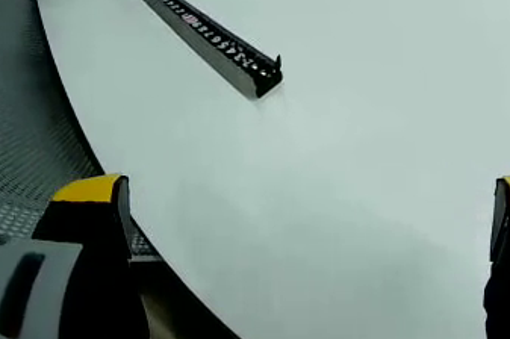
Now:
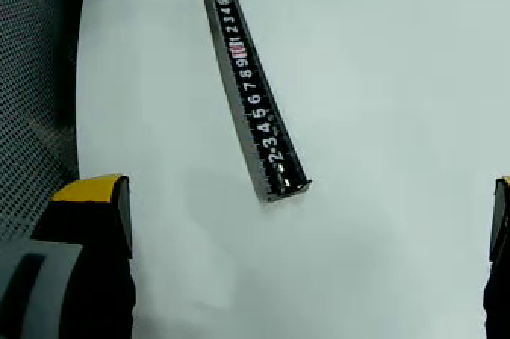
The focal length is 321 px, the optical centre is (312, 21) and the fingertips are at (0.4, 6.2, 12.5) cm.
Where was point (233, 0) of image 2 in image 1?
out of view
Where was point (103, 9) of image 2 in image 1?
[68, 43]
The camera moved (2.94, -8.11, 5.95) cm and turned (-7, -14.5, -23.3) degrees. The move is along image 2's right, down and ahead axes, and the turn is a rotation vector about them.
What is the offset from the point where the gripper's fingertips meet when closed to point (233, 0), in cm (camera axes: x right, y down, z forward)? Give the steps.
Match in image 1: out of view, so can't triangulate
Depth by eye ≈ 25.0 cm
Right of the camera ≈ -6.3 cm
Down from the camera ≈ -1.7 cm
From the fingertips = (right, down, depth) − fingertips = (-6.3, -1.7, 25.0) − (0.4, 6.2, 12.5) = (-6.7, -7.9, 12.5) cm
If I closed now, would that point be between the fingertips? no
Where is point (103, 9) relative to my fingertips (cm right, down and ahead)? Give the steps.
Match in image 1: (68, 43)
Lens distortion: too large to triangulate
Depth by eye ≈ 24.0 cm
Right of the camera ≈ -18.5 cm
Down from the camera ≈ -1.1 cm
From the fingertips = (right, down, depth) − fingertips = (-18.5, -1.1, 24.0) − (0.4, 6.2, 12.5) = (-18.9, -7.3, 11.5) cm
If I closed now, would that point be between the fingertips? no
